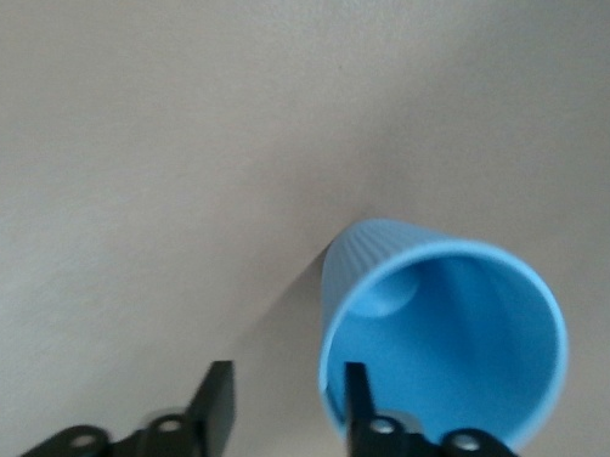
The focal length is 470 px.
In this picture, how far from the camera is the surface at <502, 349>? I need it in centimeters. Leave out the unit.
19
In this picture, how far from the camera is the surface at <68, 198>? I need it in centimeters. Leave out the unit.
23
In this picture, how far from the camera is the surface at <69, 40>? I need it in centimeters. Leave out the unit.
22
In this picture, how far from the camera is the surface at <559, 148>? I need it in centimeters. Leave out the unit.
25
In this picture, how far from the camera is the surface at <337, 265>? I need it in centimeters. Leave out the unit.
21
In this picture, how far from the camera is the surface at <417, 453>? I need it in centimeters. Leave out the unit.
11
